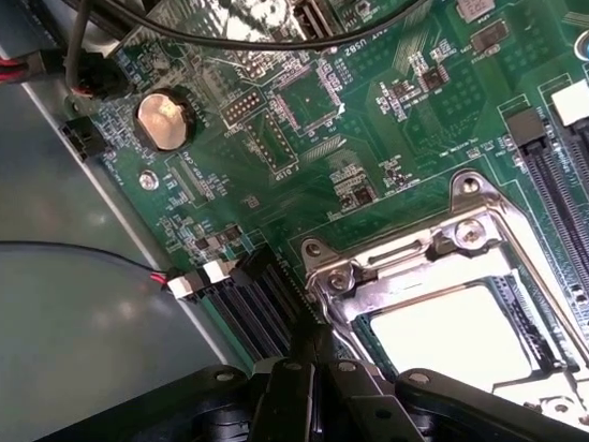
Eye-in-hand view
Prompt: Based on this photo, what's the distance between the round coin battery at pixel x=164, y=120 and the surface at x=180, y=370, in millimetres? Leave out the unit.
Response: 98

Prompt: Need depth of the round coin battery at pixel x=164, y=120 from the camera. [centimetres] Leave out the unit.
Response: 14.6

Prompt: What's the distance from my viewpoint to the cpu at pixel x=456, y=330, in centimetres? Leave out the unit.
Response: 14.1

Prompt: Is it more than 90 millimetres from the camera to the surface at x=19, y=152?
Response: Yes.

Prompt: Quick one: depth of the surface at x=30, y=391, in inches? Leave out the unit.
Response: 4.8

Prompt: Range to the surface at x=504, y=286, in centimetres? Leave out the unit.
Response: 13.2

